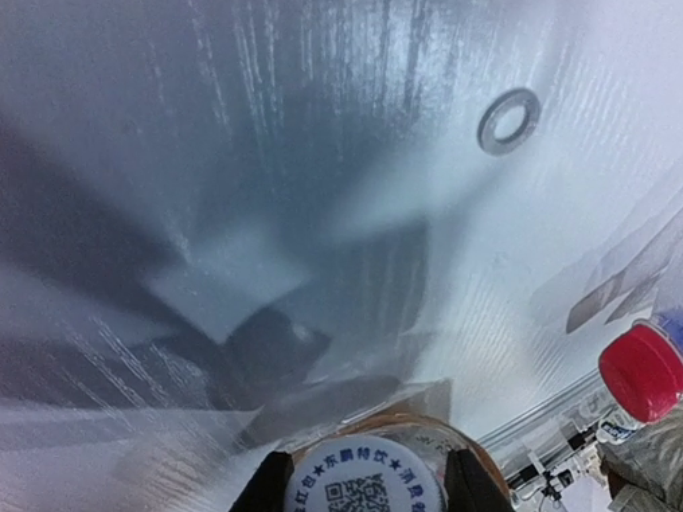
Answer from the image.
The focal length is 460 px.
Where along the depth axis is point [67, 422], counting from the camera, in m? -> 0.079 m
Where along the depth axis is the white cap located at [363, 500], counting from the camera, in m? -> 0.070 m
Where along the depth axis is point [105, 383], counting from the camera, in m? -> 0.074 m
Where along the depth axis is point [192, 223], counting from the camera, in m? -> 0.056 m
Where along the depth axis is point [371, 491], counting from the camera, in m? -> 0.071 m
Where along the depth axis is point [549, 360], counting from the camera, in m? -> 0.191 m
